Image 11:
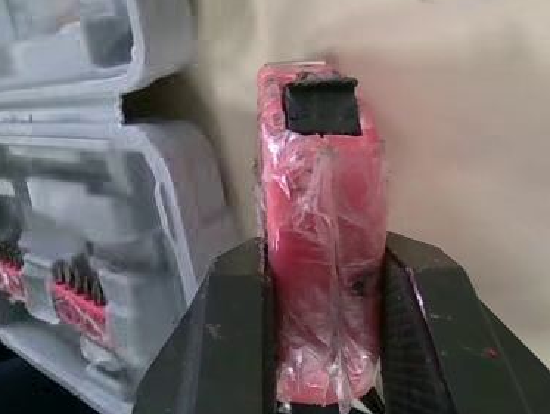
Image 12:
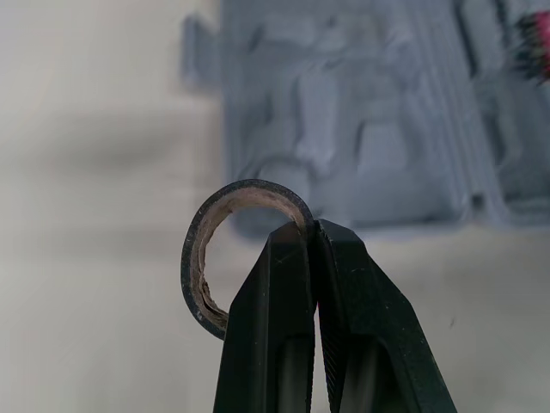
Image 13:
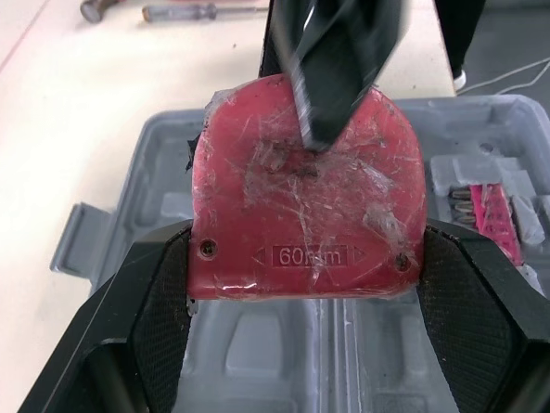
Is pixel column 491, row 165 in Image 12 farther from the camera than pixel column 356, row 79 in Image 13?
yep
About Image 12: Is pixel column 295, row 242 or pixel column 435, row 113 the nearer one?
pixel column 295, row 242
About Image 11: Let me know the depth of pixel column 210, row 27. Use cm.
14.0
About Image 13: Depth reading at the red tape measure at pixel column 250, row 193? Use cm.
8.9
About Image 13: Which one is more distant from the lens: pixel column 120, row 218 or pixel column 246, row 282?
pixel column 120, row 218
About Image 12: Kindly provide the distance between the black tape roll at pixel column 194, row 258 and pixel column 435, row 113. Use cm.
16.2
